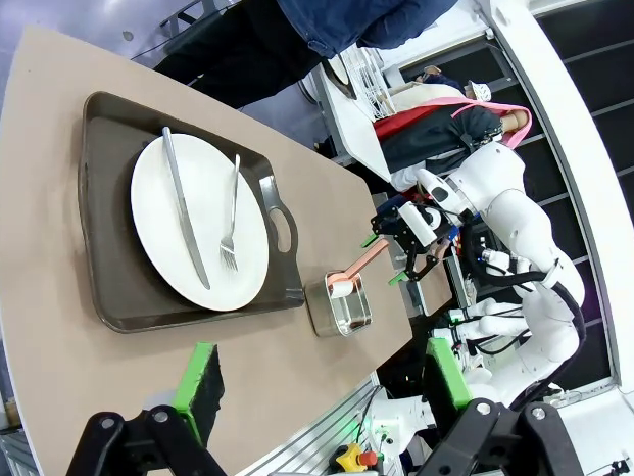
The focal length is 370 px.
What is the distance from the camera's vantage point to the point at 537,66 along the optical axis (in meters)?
3.67

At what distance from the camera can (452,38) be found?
446.7cm

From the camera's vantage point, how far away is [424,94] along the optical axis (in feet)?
7.38

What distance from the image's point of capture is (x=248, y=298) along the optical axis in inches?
20.07

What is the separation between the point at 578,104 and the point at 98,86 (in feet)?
15.58

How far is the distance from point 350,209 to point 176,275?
2.405 feet

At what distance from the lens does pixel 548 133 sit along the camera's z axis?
3.73 meters

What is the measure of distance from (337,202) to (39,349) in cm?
82.9

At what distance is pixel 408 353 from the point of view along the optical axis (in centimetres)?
211.0

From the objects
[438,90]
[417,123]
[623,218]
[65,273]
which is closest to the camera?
[65,273]

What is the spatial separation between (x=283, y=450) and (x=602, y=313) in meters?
4.48

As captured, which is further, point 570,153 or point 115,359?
point 570,153

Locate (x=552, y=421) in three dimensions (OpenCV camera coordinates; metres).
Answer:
(0.068, 0.052, 0.082)

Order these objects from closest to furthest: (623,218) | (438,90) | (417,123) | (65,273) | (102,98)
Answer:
(65,273), (102,98), (417,123), (438,90), (623,218)

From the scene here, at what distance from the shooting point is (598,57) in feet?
10.52

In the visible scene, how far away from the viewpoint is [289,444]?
2.329 ft

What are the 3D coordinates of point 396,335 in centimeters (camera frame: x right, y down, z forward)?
(24.0, 29.3, 107.4)

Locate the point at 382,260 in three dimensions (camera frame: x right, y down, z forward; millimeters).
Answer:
(211, 74, 1187)

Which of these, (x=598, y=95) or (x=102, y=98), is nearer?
(x=102, y=98)

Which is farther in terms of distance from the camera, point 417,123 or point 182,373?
point 417,123

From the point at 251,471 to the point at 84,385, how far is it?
435 mm

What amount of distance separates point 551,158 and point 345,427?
167.48 inches

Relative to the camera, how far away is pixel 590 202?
11.154ft
